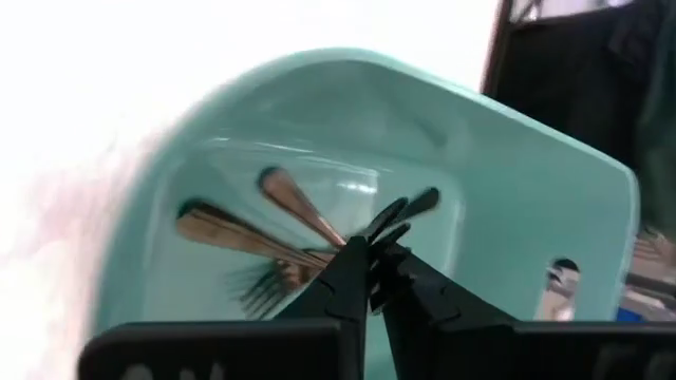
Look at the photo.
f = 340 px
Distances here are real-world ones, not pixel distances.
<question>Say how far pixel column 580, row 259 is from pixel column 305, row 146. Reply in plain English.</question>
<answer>It comes to 20.6 centimetres.</answer>
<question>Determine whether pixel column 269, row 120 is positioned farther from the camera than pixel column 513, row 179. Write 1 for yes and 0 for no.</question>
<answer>0</answer>
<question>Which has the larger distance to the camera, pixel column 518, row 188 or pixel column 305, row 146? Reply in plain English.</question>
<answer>It would be pixel column 518, row 188.</answer>
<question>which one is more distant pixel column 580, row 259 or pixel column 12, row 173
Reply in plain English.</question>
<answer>Probably pixel column 580, row 259.</answer>
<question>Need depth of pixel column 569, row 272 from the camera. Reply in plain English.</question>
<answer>Roughly 24.6 centimetres.</answer>
